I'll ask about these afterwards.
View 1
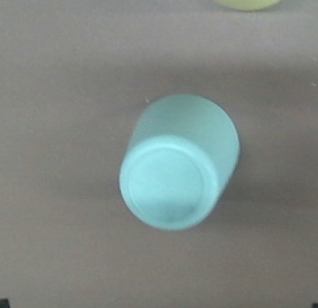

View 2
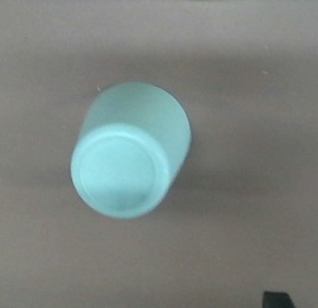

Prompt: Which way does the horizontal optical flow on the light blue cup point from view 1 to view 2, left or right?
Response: left

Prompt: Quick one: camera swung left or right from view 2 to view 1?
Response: left

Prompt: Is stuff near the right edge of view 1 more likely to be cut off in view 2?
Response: no

